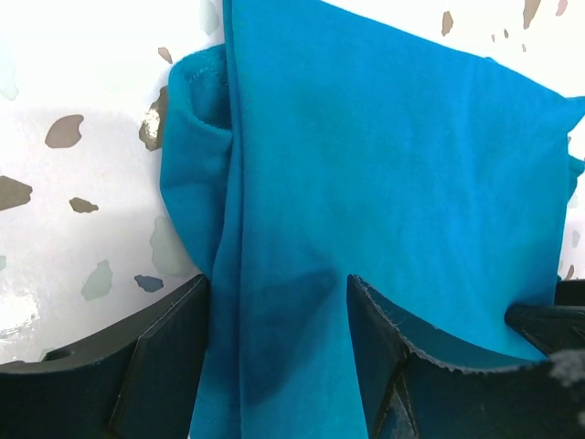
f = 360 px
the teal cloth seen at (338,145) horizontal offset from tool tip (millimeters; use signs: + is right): +26
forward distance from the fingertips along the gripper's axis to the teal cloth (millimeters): 45
